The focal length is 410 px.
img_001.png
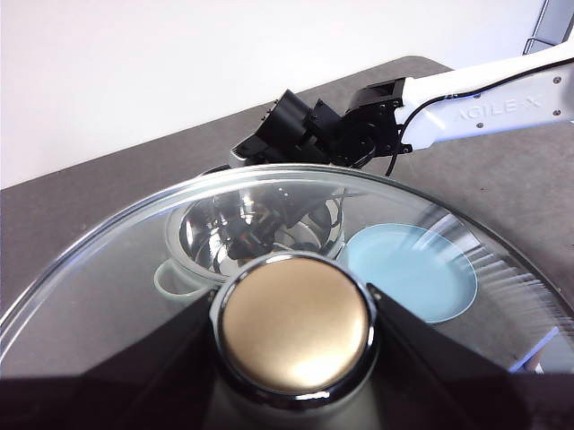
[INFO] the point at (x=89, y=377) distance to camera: 7.6 cm
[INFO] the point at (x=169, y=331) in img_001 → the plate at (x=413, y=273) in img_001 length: 52.1 cm
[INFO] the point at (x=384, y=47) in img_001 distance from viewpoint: 114.7 cm
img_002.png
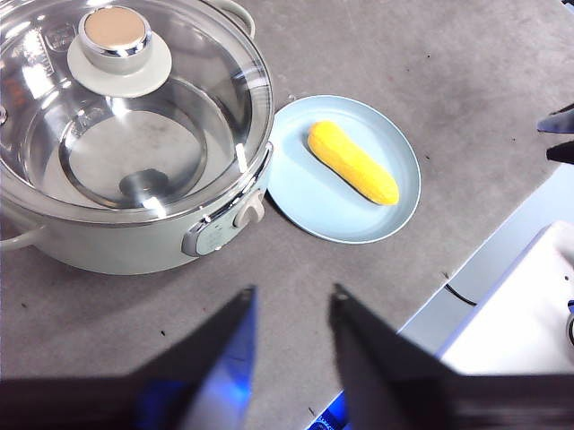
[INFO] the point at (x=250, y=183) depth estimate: 33.5 cm
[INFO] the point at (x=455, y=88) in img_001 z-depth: 40.3 cm
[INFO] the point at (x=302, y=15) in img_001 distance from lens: 94.8 cm
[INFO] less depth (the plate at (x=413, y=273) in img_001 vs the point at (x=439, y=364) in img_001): the point at (x=439, y=364) in img_001
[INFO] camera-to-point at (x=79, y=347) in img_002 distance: 36.5 cm
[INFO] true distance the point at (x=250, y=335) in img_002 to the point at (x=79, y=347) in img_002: 31.8 cm
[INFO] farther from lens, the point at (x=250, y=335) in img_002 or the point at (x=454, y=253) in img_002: the point at (x=454, y=253) in img_002
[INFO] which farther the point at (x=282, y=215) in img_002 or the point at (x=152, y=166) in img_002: the point at (x=282, y=215) in img_002
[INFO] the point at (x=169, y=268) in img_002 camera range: 37.2 cm
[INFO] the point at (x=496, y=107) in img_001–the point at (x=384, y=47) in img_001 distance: 83.4 cm
